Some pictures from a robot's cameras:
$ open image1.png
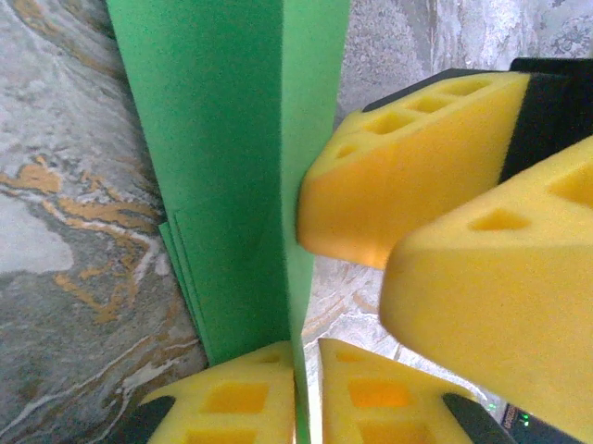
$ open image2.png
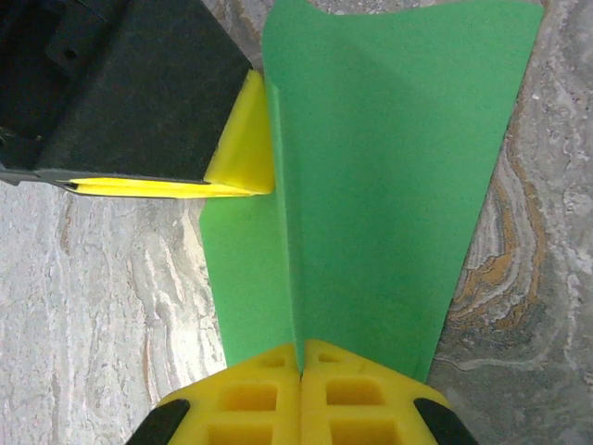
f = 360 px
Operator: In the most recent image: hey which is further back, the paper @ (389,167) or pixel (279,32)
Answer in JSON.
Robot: {"estimate": "pixel (279,32)"}
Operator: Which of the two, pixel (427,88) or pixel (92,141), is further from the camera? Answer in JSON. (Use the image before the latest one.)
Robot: {"estimate": "pixel (427,88)"}
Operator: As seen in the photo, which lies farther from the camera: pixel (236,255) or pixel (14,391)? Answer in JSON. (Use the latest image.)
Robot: {"estimate": "pixel (14,391)"}
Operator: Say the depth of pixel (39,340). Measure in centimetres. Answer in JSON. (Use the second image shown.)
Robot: {"estimate_cm": 17.9}
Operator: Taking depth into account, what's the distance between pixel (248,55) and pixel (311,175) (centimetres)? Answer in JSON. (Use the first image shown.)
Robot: {"estimate_cm": 2.5}
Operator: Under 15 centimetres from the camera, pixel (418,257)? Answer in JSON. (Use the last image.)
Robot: {"estimate": true}
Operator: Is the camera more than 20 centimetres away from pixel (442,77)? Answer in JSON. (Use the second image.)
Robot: {"estimate": false}
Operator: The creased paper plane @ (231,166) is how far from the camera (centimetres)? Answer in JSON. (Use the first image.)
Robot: {"estimate_cm": 7.4}
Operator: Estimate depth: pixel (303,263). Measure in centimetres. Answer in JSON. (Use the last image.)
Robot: {"estimate_cm": 12.4}
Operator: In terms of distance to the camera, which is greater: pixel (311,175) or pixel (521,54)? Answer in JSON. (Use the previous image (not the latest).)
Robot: {"estimate": "pixel (521,54)"}
